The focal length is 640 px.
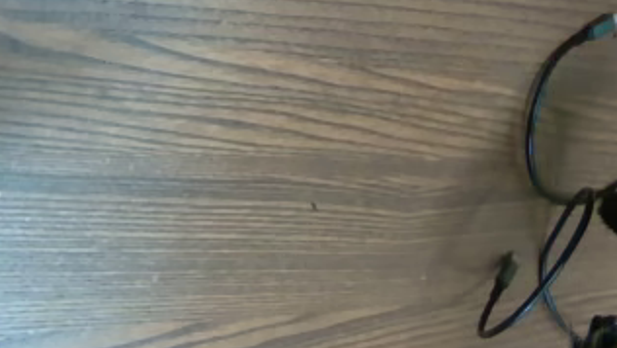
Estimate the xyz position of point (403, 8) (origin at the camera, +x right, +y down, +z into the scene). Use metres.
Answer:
(0.055, -0.097, 0.368)

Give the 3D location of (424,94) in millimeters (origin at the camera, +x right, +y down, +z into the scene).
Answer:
(72, -50, 398)

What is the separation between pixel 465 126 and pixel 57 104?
25.8 centimetres

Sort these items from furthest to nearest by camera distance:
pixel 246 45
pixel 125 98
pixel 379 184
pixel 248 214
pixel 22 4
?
pixel 379 184
pixel 248 214
pixel 246 45
pixel 125 98
pixel 22 4

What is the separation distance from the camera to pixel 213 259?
368mm

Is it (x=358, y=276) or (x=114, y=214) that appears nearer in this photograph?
(x=114, y=214)

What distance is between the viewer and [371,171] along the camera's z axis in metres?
0.400

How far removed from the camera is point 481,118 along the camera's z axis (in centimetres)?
42.8

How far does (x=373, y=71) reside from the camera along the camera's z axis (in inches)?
14.74

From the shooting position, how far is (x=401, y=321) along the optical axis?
0.461 meters

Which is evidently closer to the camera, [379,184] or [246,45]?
[246,45]

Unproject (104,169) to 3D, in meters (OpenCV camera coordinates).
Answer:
(-0.104, -0.003, 0.319)

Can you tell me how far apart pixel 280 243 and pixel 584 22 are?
0.857 ft

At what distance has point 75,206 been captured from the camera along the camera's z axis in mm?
318

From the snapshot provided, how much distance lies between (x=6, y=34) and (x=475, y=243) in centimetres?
34.0

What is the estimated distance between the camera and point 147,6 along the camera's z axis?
0.981ft

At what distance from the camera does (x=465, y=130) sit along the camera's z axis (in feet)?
1.397

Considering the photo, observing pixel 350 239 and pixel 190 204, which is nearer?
pixel 190 204

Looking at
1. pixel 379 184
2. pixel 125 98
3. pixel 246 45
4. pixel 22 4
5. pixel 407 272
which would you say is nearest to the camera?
pixel 22 4

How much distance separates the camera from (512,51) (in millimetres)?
420

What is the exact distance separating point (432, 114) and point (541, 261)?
182mm

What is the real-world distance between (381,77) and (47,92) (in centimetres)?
18.8

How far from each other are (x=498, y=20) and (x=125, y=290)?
28.0 cm
